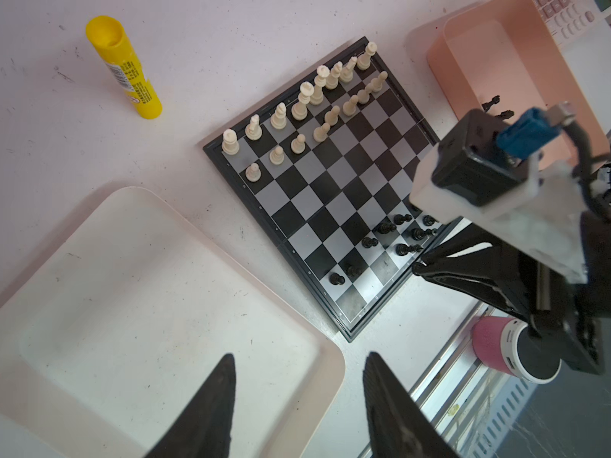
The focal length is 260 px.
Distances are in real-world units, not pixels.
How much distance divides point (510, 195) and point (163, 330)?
11.43 inches

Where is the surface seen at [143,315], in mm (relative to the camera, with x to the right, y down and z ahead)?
(-160, 80, 248)

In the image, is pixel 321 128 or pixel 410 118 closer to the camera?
pixel 321 128

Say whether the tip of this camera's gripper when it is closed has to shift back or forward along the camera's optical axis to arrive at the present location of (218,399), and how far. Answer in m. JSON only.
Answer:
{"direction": "back", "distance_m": 0.022}

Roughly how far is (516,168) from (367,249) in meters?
0.188

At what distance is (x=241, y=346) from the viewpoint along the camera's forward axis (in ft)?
0.877

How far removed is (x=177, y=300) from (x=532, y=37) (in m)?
0.609

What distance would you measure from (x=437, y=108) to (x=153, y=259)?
0.409 m

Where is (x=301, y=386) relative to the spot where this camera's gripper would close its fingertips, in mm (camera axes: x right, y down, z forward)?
(-1, 109, 184)

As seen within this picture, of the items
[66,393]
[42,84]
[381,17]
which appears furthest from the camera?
[381,17]

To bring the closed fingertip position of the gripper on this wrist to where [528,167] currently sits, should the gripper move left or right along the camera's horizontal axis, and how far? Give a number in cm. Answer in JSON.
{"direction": "right", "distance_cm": 10.4}

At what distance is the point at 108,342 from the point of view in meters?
0.239

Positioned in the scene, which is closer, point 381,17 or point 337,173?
point 337,173

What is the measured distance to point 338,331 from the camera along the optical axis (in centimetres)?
29.8

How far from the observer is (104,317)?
241mm

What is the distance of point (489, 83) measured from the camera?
15.69 inches

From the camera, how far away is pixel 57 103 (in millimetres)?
252

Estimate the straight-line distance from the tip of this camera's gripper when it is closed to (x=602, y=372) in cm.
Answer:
18.3

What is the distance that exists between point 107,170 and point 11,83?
120mm

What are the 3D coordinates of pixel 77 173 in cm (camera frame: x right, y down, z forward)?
(-23.0, -5.2, 25.0)

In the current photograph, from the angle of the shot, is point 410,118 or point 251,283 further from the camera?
point 410,118

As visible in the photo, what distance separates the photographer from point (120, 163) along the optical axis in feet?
0.855

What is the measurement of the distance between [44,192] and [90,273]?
0.286 ft

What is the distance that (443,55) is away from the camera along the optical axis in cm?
34.8

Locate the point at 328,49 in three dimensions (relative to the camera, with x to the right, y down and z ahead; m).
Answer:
(0.030, -0.223, 0.338)

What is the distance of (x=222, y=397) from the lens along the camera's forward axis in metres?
0.077

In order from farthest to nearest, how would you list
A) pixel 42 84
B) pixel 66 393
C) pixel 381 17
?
pixel 381 17 > pixel 42 84 > pixel 66 393
